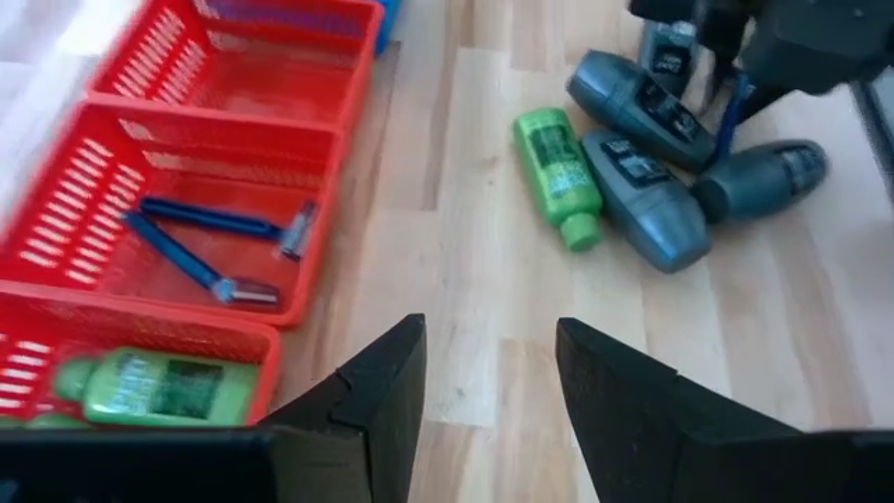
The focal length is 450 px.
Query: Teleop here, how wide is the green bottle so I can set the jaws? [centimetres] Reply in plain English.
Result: Around 3.7 cm, I'd say.
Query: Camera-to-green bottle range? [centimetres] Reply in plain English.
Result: I'd estimate 27.9 cm.
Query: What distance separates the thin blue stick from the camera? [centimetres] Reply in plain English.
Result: About 30.6 cm.
